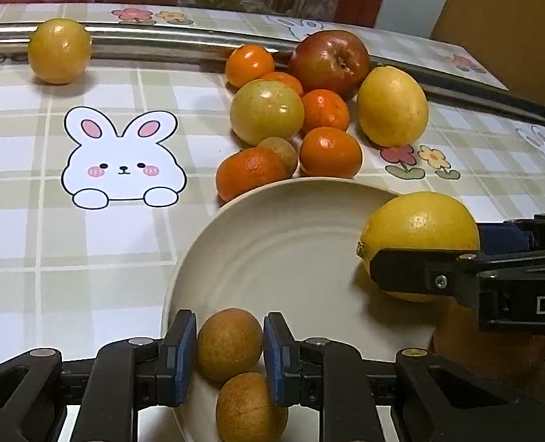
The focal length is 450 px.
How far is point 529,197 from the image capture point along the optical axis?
360mm

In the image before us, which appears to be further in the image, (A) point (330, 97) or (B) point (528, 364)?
(A) point (330, 97)

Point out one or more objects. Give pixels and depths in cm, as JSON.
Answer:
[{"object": "red apple", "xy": [329, 64], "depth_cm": 31.0}, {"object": "long curved metal rod", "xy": [176, 37], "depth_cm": 32.1}, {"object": "large yellow citrus", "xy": [420, 231], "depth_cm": 19.6}, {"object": "yellow-green fruit", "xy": [267, 112], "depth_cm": 26.5}, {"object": "lone yellow fruit", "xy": [60, 50], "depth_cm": 25.3}, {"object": "small brown fruit", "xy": [230, 345], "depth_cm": 14.4}]

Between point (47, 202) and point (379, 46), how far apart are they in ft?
1.471

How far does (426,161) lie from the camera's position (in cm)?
34.2

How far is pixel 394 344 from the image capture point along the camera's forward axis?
203mm

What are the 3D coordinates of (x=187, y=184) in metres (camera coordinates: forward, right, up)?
(0.244, -0.047, 0.021)

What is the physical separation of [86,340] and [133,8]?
0.370 meters

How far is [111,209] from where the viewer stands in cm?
21.5

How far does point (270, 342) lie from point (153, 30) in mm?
279

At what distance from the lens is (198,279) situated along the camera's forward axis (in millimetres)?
181

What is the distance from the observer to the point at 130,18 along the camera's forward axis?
0.386m

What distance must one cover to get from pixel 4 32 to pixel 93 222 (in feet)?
0.635

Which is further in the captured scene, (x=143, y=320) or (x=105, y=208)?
(x=105, y=208)

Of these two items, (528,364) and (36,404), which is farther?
(528,364)

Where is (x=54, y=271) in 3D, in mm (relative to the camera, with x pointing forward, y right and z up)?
(180, -97, -23)

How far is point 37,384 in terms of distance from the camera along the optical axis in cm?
7.6

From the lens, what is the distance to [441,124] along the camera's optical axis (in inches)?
15.72
